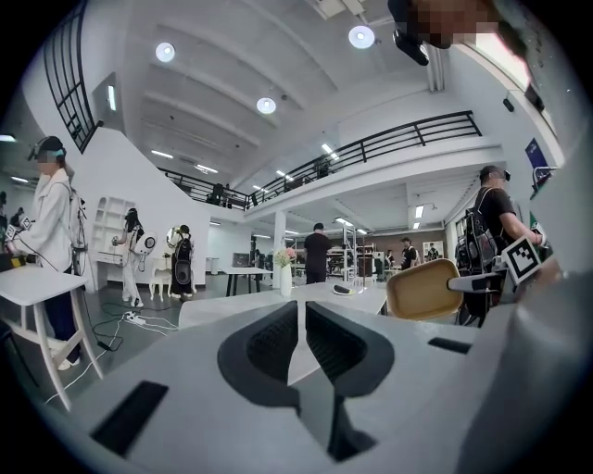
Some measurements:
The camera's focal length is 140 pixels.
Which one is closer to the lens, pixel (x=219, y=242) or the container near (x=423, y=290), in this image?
The container near (x=423, y=290).
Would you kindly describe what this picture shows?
It is a wide fisheye view of a large white indoor workspace with several people, tables and equipment, seen from behind a pair of dark gripper jaws.
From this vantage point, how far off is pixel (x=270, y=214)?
14.5 feet.
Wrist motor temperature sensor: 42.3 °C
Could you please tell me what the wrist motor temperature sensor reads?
The wrist motor temperature sensor reads 42.3 °C.
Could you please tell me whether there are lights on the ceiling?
Yes, there are several lights on the ceiling.
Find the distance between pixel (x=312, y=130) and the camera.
13.0 feet.
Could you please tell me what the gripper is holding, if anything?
The gripper isn't holding anything; there is nothing between its jaws.
